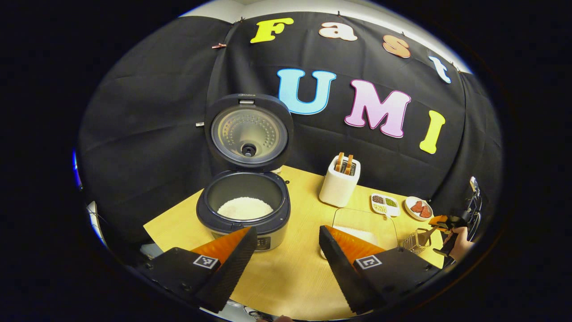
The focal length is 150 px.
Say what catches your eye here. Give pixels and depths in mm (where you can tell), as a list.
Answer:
- rice cooker (243, 210): 382 mm
- wire chopstick holder (414, 241)

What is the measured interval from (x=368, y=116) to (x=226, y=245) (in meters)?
0.79

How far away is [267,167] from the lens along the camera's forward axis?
417mm

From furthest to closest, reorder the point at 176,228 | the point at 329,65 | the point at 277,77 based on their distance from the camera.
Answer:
the point at 277,77
the point at 329,65
the point at 176,228

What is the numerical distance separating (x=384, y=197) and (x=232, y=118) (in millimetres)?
753

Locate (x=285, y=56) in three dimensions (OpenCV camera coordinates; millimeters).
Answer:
(-10, -724, 619)

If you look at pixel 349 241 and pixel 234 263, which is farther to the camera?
pixel 349 241

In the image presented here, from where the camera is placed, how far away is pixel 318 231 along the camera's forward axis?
1.306 feet

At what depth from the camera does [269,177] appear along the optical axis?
1.348ft

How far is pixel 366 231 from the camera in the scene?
391 mm

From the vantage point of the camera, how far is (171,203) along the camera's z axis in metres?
0.71

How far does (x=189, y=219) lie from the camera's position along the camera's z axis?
36.3 centimetres

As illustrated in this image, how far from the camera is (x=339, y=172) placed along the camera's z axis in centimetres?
48.3

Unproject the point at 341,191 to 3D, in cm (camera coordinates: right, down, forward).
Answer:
(20.1, 11.8, 49.0)

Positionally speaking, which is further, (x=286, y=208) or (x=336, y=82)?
(x=336, y=82)

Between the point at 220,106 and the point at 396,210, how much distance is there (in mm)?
788

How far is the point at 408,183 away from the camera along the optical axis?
647 millimetres

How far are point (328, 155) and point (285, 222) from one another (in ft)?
1.92
